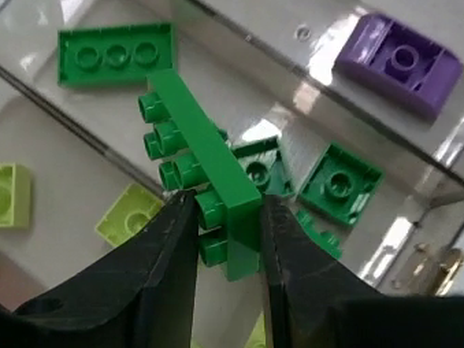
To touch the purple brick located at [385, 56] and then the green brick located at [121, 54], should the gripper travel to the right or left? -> Left.
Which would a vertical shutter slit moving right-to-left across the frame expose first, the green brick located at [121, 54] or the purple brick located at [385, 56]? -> The purple brick.
